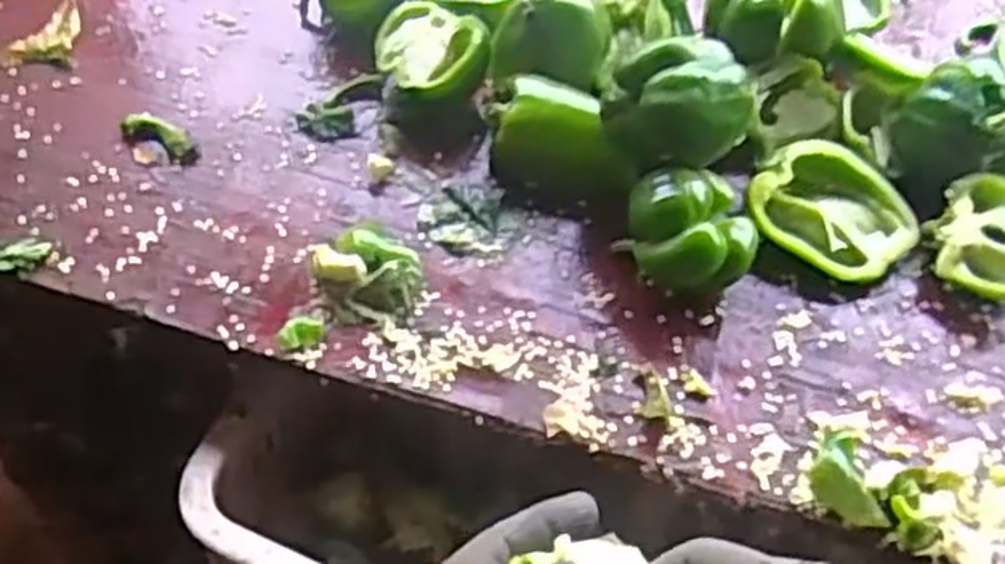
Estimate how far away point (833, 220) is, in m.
0.545
